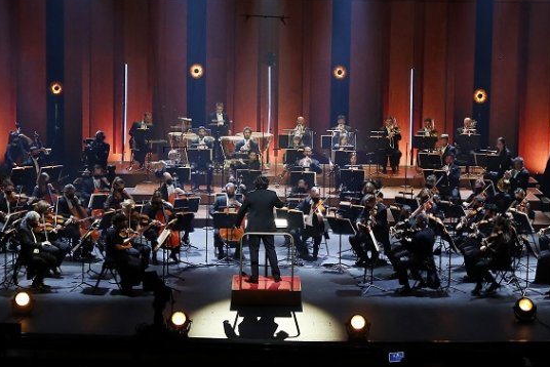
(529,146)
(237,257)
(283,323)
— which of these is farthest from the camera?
(529,146)

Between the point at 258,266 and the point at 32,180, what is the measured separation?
564 centimetres

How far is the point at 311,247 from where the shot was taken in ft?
53.9

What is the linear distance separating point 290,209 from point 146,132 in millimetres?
5992

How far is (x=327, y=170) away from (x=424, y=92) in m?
3.86

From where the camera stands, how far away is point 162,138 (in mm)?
23068

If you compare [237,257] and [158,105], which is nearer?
[237,257]

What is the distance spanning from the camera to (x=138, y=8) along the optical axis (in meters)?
22.8

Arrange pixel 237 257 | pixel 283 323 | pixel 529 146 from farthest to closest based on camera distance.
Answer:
pixel 529 146 → pixel 237 257 → pixel 283 323

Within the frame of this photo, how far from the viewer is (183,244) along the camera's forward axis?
1559 centimetres

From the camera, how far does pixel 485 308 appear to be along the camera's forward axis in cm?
1345

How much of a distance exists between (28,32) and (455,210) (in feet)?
36.5

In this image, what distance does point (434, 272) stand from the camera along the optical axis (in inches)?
551

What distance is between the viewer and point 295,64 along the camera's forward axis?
23184mm

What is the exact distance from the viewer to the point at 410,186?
19810 millimetres

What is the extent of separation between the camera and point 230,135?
2142 cm

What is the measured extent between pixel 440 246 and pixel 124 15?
10541mm

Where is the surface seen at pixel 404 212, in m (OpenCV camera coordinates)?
(1.82, 0.41, 14.50)

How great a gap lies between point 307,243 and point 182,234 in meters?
1.99

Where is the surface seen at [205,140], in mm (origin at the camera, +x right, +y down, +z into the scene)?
(-1331, -818, 19794)

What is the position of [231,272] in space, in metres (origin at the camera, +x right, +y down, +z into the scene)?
(-0.63, 1.28, 14.92)

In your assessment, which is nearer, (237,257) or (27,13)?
(237,257)

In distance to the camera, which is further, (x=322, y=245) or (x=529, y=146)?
(x=529, y=146)
